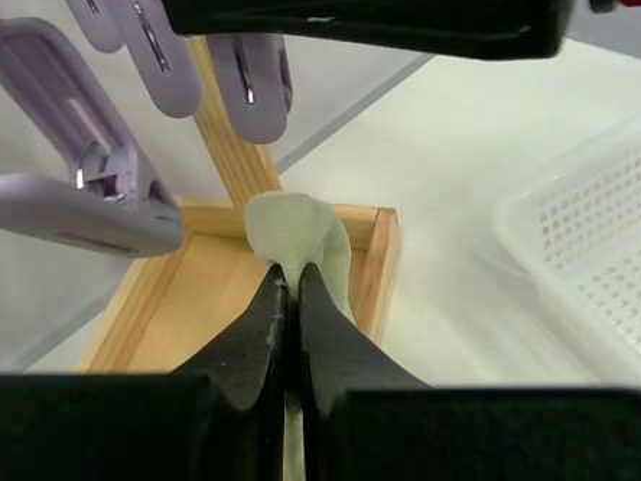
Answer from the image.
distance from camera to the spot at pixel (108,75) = 49.7 centimeters
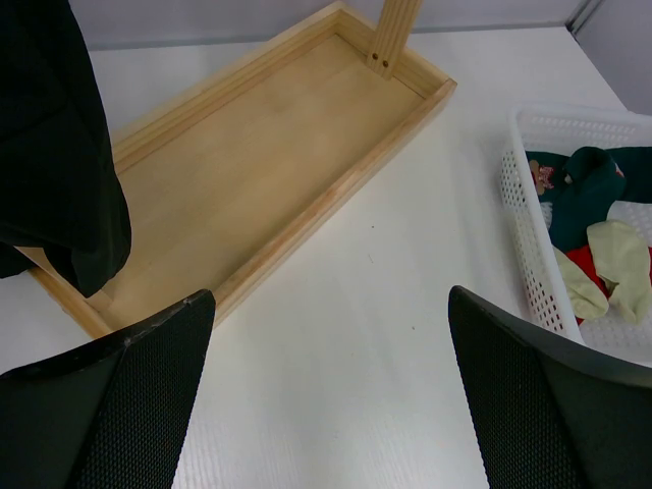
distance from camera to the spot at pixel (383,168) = 56.5 centimeters
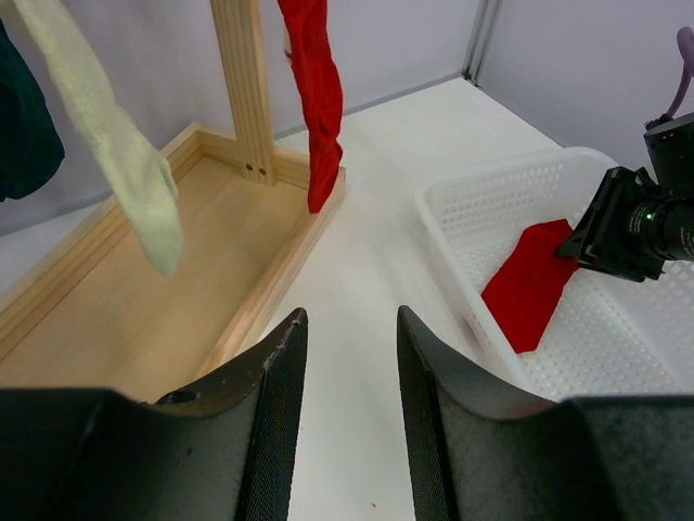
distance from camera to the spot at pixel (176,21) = 50.6 centimeters
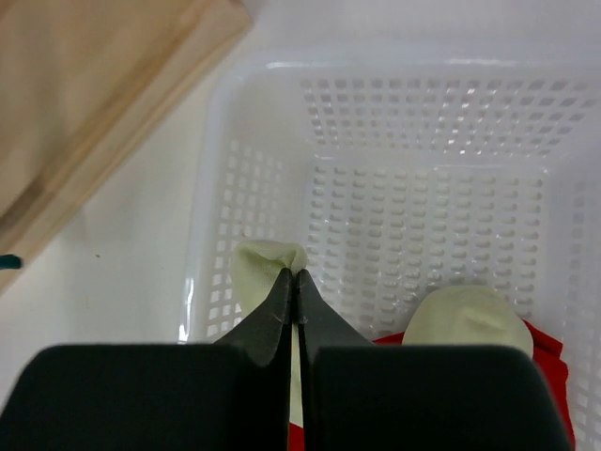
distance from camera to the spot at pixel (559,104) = 20.2 centimeters
